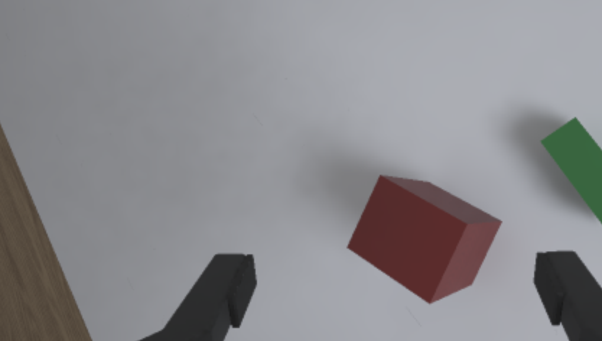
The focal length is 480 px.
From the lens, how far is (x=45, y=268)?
1.783 metres

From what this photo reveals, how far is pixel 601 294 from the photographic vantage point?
10.3 centimetres

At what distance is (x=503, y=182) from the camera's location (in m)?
0.267

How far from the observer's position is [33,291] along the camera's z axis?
1807 millimetres

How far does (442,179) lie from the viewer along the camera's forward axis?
29.0 cm

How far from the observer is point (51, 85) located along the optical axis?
57.6cm

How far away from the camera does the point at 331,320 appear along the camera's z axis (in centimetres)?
33.3

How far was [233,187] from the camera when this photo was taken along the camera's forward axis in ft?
1.307

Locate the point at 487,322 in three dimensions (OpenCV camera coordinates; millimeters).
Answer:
(110, 88, 268)

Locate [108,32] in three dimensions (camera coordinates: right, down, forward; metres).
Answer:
(-0.187, -0.143, 0.523)
